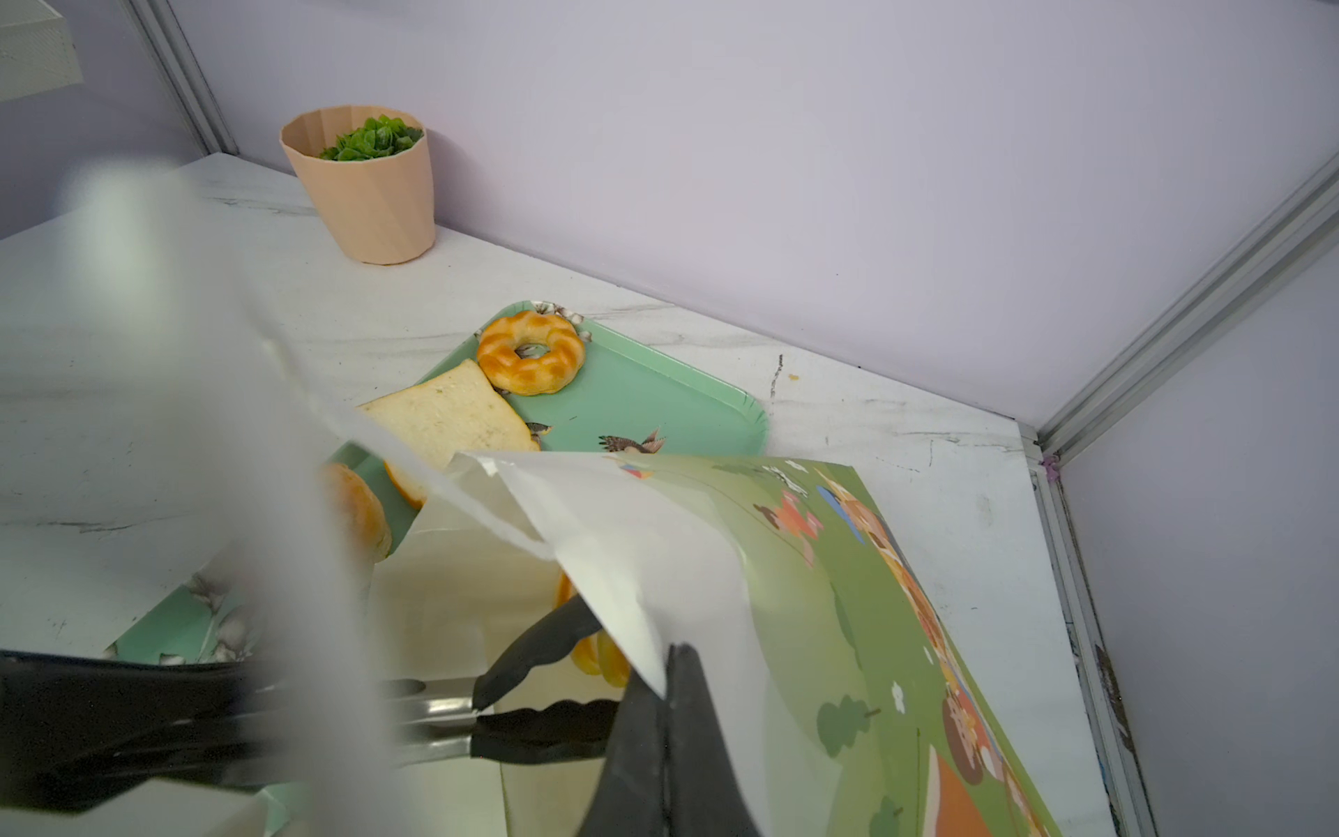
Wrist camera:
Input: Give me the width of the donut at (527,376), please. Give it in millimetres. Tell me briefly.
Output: Somewhere near 101 mm.
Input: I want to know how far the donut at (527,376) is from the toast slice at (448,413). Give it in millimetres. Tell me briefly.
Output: Close to 75 mm.
